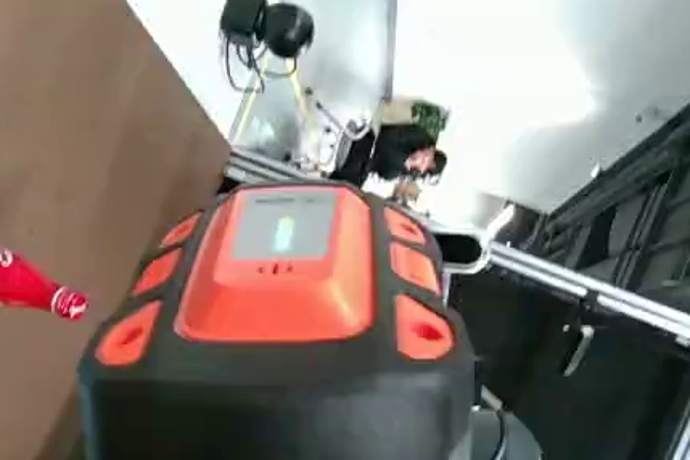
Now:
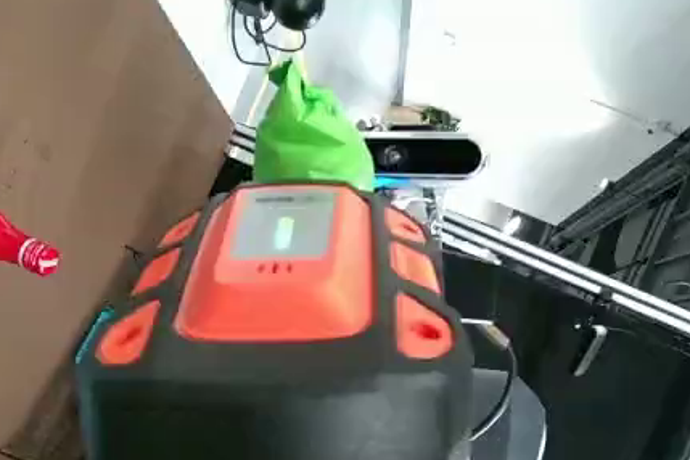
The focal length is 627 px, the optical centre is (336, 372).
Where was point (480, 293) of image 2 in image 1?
[471, 299]
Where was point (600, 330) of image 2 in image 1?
[587, 331]
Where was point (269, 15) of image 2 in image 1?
[260, 44]
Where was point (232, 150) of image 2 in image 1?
[230, 170]
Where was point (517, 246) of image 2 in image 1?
[502, 252]
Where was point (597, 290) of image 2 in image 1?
[583, 293]
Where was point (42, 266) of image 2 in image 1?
[73, 312]
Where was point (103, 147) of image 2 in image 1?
[112, 183]
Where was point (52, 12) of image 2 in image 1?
[65, 70]
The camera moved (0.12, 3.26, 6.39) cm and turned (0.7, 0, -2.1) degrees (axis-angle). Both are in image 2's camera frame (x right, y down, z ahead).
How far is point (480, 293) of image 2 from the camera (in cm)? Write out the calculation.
Same point in image 1: (471, 299)
Lens distortion: small
With the camera's turn undone = (471, 299) rotated by (-0.7, 0, 2.1) degrees = (473, 312)
Shift in y = 312 - 293 = 19 px
Pixels from centre = 312 - 372 = -60 px
Depth = (focal length * move down - pixels from centre * move ahead) / shift = (627 * 3.26 - (-60) * 6.39) / 19 = (2044.02 - (-383.4)) / 19 = 2427.42 / 19 = 127.8 cm
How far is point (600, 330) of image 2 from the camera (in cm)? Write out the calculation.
Same point in image 1: (587, 331)
Lens distortion: small
With the camera's turn undone = (587, 331) rotated by (-0.7, 0, 2.1) degrees = (588, 348)
Shift in y = 348 - 330 = 18 px
Pixels from centre = 348 - 372 = -24 px
Depth = (focal length * move down - pixels from centre * move ahead) / shift = (627 * 3.26 - (-24) * 6.39) / 18 = (2044.02 - (-153.36)) / 18 = 2197.38 / 18 = 122.1 cm
